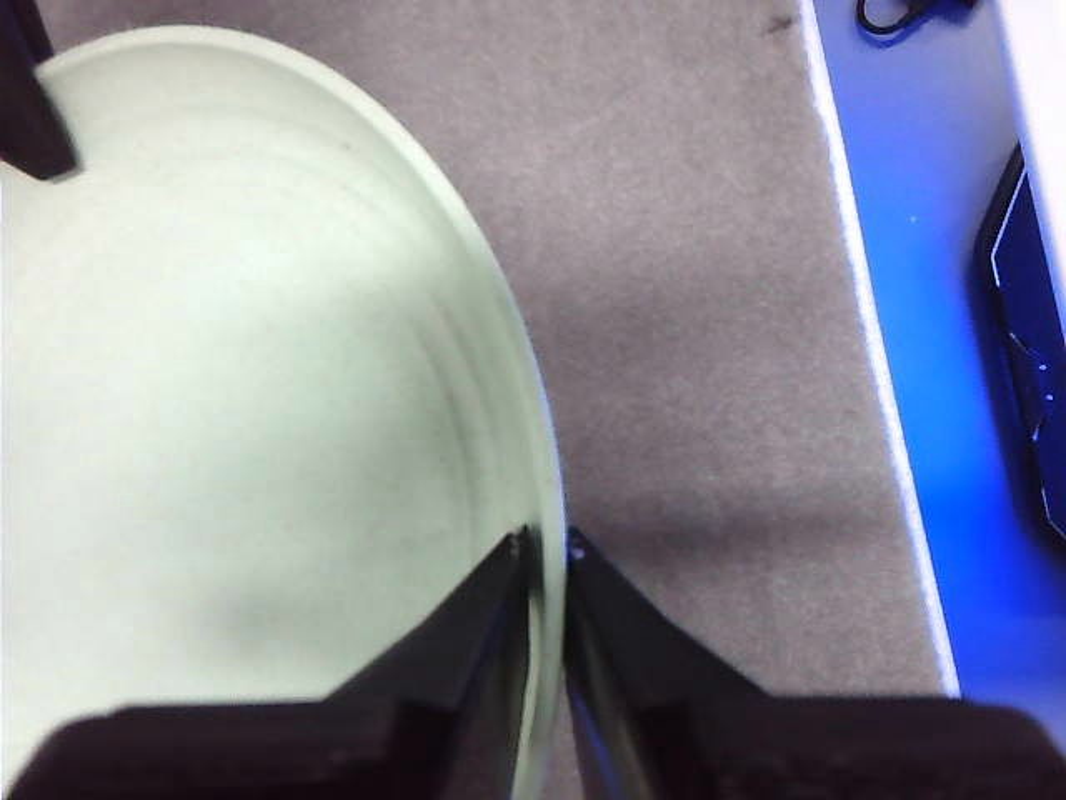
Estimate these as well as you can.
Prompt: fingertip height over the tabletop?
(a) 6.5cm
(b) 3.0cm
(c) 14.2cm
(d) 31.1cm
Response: c

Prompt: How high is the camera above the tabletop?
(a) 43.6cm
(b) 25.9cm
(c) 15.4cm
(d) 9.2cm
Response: b

